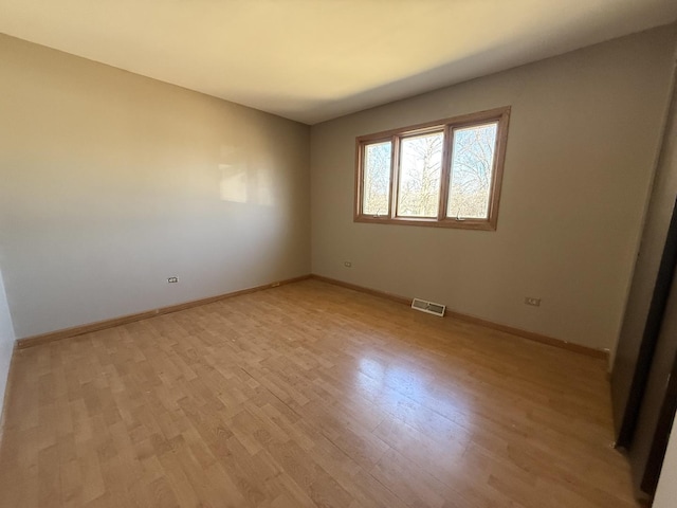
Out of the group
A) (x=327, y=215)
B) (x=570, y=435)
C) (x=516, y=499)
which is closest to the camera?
(x=516, y=499)

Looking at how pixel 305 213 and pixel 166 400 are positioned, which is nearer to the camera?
pixel 166 400

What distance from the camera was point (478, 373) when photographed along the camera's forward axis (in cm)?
215

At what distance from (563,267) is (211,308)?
13.0 ft

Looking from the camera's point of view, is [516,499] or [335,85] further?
[335,85]

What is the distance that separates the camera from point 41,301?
2.49 m

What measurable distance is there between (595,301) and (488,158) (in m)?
1.69

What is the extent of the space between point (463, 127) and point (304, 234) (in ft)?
9.65

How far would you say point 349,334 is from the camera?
9.12 ft

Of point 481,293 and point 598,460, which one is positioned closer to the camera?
point 598,460

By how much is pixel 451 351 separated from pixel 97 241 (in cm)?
374

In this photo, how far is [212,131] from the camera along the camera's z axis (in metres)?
3.42

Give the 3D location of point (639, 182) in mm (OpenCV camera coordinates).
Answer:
(2419, -574, 2109)

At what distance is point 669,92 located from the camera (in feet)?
6.32

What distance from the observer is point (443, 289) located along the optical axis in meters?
3.28

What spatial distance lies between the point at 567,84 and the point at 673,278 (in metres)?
2.00

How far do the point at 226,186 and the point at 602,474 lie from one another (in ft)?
13.9

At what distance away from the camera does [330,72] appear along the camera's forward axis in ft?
8.89

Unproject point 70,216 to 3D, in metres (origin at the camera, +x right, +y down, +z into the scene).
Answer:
(-2.63, -0.37, 2.57)

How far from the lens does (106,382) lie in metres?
1.97

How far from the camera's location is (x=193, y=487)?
123 centimetres

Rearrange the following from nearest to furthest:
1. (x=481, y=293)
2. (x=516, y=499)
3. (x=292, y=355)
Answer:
(x=516, y=499)
(x=292, y=355)
(x=481, y=293)

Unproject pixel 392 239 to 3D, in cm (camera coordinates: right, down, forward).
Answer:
(78, -20, 373)
